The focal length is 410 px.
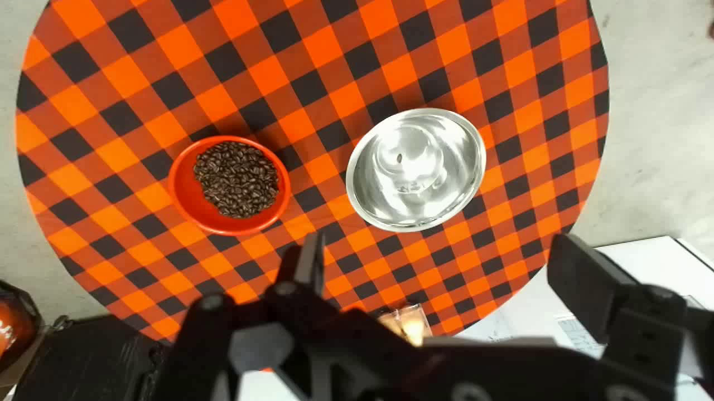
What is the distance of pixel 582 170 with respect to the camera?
2.301ft

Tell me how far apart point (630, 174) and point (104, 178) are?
1.740m

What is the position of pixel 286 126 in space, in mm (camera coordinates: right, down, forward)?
(-100, -108, 579)

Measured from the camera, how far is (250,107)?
55.6 centimetres

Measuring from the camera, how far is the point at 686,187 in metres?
1.665

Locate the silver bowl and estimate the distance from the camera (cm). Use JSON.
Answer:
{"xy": [416, 171], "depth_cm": 64.2}

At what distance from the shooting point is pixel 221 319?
0.100 meters

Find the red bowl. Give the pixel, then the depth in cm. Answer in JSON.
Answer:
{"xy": [189, 193], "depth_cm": 58.1}

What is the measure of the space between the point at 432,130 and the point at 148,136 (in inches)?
15.61

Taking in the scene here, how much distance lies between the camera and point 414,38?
53.7 centimetres

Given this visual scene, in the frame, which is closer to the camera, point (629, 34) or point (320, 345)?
point (320, 345)

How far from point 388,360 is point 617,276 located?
0.256 feet

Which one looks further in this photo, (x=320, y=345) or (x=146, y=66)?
(x=146, y=66)

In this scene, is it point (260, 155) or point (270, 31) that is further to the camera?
point (260, 155)

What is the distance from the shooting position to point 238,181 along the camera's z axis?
1.922 ft

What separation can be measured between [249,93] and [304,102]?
7.4 cm

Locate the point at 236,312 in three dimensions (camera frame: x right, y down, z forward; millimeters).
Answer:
(-32, 29, 107)

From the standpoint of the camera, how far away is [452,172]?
62.3cm

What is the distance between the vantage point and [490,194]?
70.1 cm
